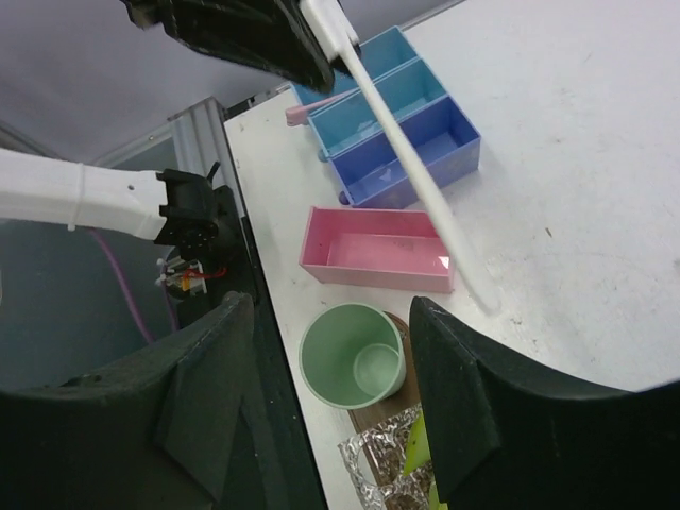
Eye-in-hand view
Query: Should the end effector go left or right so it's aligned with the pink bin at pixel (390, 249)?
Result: With respect to the fingers, the pink bin is located on the right.
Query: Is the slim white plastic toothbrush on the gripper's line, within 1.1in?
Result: no
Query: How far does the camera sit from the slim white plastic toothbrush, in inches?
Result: The slim white plastic toothbrush sits 7.2in from the camera.
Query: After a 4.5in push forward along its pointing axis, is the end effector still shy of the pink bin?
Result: yes
